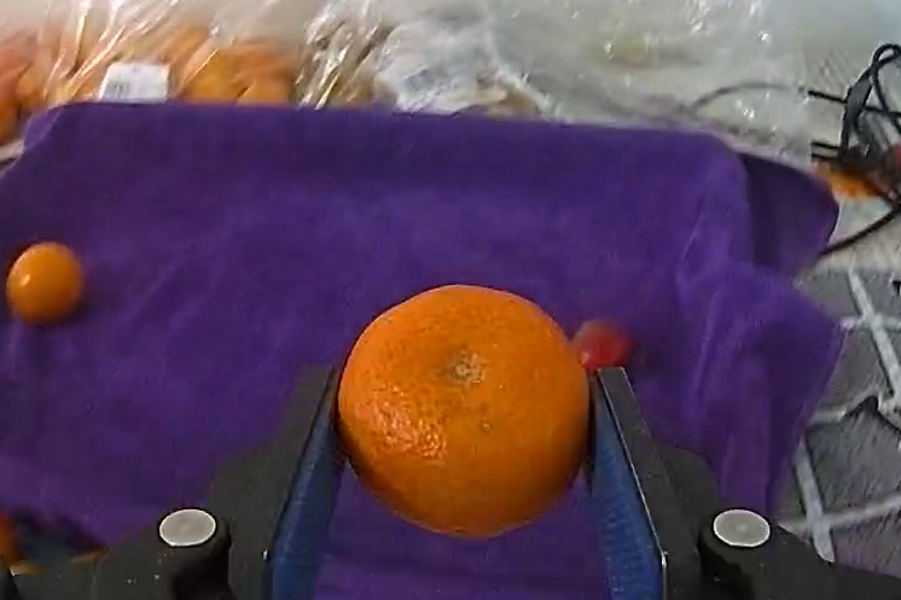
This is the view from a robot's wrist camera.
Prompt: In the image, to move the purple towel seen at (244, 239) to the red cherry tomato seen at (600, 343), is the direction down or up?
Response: Down.

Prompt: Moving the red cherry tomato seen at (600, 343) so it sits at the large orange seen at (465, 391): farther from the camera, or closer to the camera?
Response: Closer.

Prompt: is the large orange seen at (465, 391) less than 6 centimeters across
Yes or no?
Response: Yes.

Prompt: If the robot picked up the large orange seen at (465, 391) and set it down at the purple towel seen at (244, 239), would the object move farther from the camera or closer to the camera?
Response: Farther.

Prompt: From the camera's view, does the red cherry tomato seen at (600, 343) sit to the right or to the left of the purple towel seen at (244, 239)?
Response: Right.

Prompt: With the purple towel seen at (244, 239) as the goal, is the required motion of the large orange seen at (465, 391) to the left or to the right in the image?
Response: Left.

